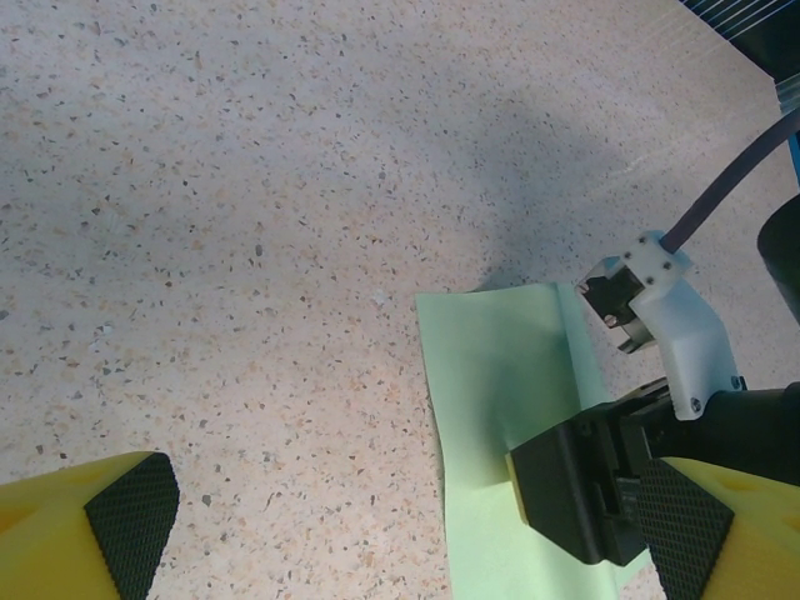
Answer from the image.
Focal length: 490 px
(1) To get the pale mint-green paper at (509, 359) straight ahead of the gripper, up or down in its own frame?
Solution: down
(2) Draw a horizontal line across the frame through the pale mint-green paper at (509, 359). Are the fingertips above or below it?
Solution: below
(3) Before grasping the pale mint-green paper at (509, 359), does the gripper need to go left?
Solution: no
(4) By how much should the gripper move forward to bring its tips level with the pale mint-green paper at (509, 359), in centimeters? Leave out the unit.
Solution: 17.4
